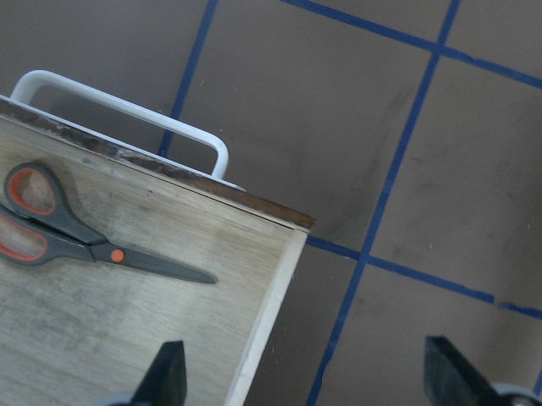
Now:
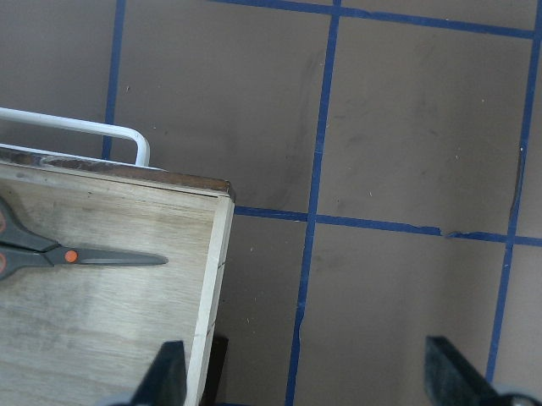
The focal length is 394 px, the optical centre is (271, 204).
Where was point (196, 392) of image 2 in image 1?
out of view
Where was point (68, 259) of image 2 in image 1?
[113, 258]
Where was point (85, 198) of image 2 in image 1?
[144, 195]
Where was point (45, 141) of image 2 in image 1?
[103, 119]
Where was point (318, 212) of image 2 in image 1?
[371, 253]
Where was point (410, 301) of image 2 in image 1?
hidden
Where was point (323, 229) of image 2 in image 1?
[372, 272]
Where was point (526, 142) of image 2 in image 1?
out of view
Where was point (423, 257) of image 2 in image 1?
[469, 323]
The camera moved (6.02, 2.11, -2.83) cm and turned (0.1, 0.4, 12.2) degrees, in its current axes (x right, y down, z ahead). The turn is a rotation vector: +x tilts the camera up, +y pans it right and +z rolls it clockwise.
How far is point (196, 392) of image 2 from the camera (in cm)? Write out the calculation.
Match in image 1: out of view, so can't triangulate
Depth ≈ 29.4 cm
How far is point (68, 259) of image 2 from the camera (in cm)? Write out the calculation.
Match in image 1: (113, 258)
Lens distortion: small
With the camera's turn undone = (113, 258) rotated by (-0.1, -0.4, -12.2) degrees = (125, 291)
Disparity in x = 125 − 68 = 57 px
Pixels from centre = 125 − 271 = -146 px
Depth = (focal length × move right − pixels from centre × move ahead) ÷ disparity = (394 × 6.02 − (-146) × (-2.83)) ÷ 57 = (2371.88 − 413.18) ÷ 57 = 1958.7 ÷ 57 = 34.4 cm
